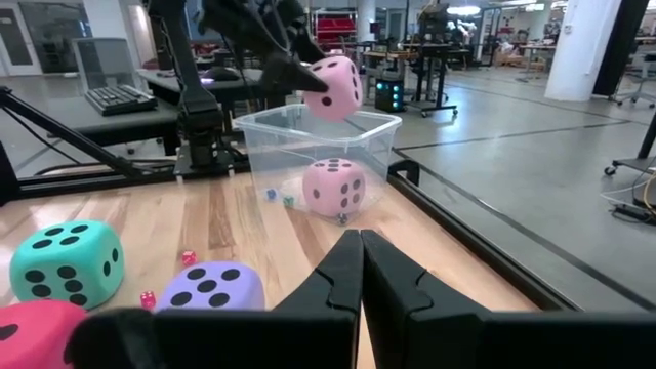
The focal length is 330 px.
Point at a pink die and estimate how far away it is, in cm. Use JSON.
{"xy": [333, 178], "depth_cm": 52.1}
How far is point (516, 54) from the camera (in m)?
5.989
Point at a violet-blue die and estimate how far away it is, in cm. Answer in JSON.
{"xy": [217, 285], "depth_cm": 29.8}
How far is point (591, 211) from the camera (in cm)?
229.8
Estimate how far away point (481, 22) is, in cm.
567.1
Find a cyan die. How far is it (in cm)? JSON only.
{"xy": [67, 267], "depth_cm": 34.6}
